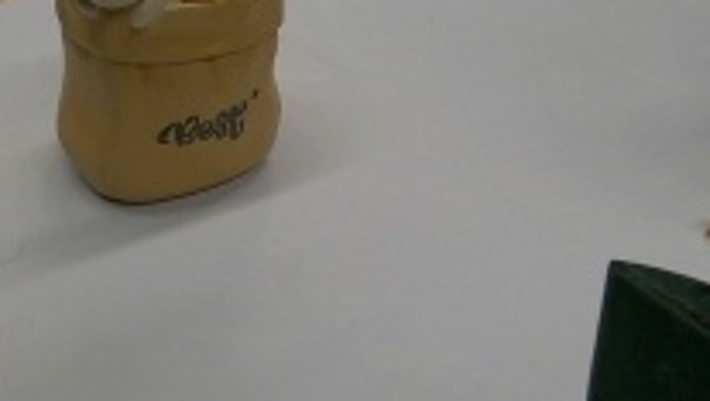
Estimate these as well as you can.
What's the depth of point 567,327 in this frame?
(A) 6 cm (B) 3 cm (C) 26 cm (D) 12 cm

(C)

the camera and point 125,1 less than 47 cm apart?
(A) Yes (B) No

(A)

Which object, point 204,203 or point 46,341, has more distance to the camera?
(A) point 204,203 (B) point 46,341

(A)

how far is it point 567,327 to point 204,203
(A) 13 cm (B) 28 cm

(A)

Is the gap between the camera and point 97,101 smaller than 20 cm?
(A) No (B) Yes

(A)

Please verify whether the lens is less than 37 cm from point 73,293.
(A) No (B) Yes

(B)

Estimate the camera's range to point 553,327.
(A) 12 cm (B) 55 cm (C) 25 cm

(C)

